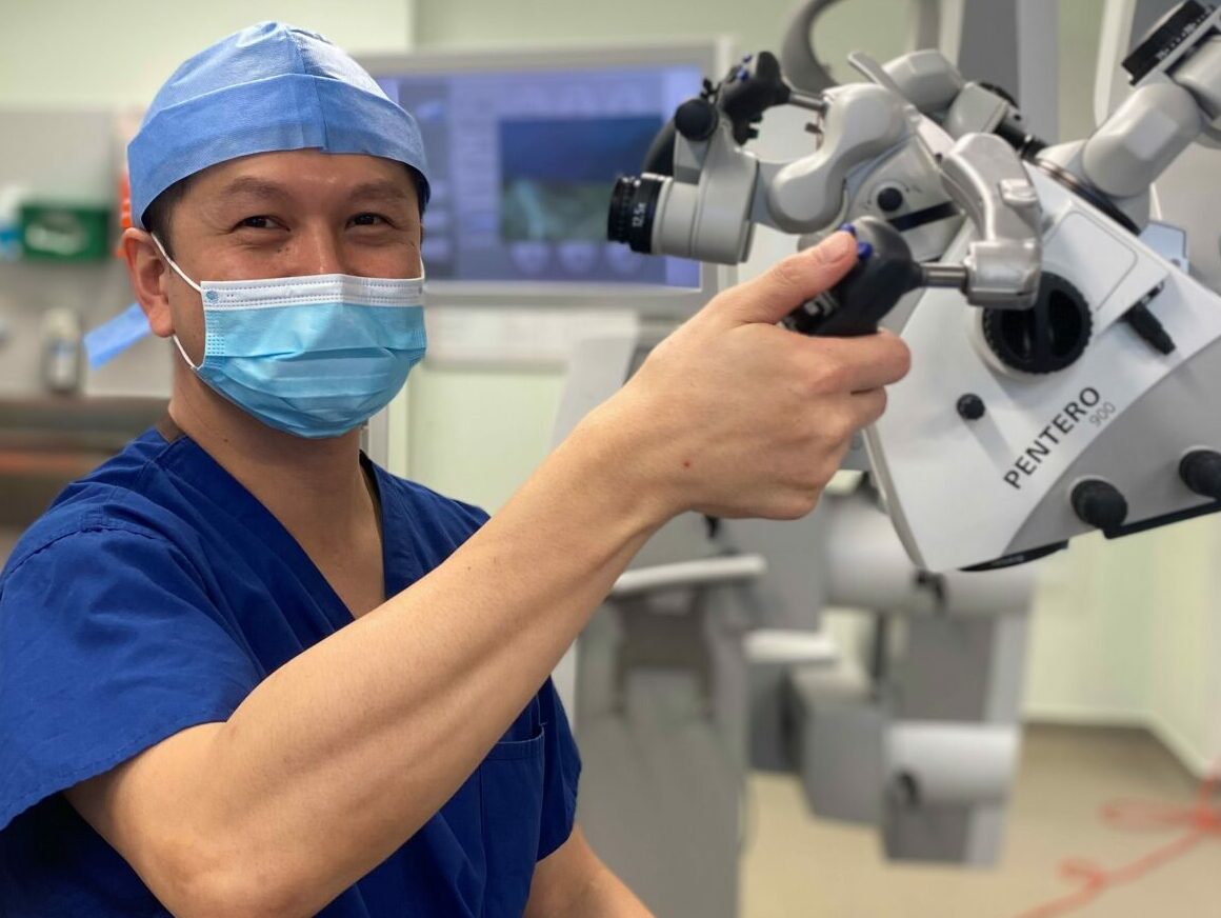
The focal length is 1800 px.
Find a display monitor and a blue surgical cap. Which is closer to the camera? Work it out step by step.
Display monitor: at (544, 168), depth ≈ 221.0 cm
Blue surgical cap: at (264, 110), depth ≈ 121.0 cm
Depths: 121.0 < 221.0
Closer: blue surgical cap
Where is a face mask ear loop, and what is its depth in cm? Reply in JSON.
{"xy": [188, 282], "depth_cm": 124.5}
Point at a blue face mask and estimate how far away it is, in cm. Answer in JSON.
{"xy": [311, 346], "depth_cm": 124.2}
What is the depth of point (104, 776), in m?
1.080
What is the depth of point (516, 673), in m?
1.054
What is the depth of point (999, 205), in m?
1.114
